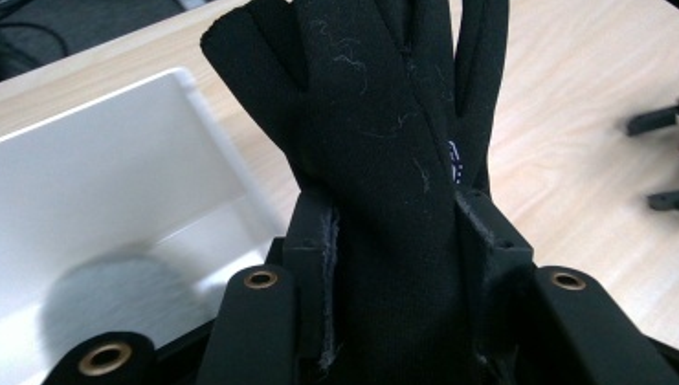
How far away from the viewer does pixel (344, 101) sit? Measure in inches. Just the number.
3.7
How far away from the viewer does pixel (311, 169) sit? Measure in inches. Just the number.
4.1
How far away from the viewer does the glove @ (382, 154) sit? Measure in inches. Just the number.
3.6
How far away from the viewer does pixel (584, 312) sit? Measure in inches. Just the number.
2.4
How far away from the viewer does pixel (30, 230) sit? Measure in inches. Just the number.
9.6
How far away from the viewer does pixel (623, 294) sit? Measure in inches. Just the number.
12.3
